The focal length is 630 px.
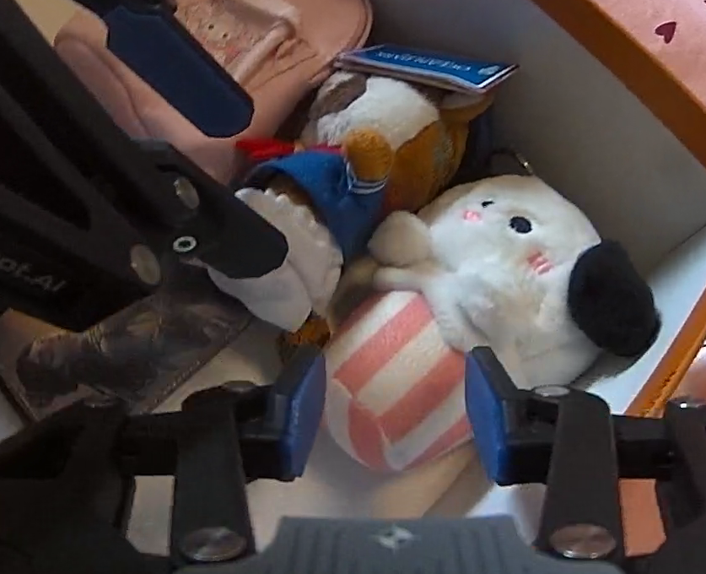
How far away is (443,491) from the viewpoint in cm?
22.6

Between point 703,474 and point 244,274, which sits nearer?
point 703,474

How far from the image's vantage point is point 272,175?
0.198 metres

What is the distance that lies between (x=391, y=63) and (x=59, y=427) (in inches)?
6.93

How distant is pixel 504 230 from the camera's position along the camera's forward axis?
0.638 feet

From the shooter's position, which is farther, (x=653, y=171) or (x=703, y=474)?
(x=653, y=171)

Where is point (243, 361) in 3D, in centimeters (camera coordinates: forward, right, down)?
(23.0, -4.0, 2.8)

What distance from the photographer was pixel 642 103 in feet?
0.607

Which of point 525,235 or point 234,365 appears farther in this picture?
point 234,365

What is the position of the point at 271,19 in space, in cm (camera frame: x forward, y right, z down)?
(21.2, -3.1, -9.5)

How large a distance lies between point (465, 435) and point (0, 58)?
0.167m

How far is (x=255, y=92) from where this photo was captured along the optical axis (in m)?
0.208

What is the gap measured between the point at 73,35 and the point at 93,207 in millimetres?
144

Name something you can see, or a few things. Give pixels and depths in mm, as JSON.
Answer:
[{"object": "blue jacket", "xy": [348, 207], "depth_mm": 199}, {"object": "pink striped cup", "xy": [394, 385], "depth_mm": 189}, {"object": "dark printed card", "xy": [115, 342], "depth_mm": 203}]

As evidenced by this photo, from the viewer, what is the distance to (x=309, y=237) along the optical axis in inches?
7.72

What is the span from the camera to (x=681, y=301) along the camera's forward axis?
6.86 inches

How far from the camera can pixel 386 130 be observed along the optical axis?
201mm

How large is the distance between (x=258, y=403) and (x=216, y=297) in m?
0.119
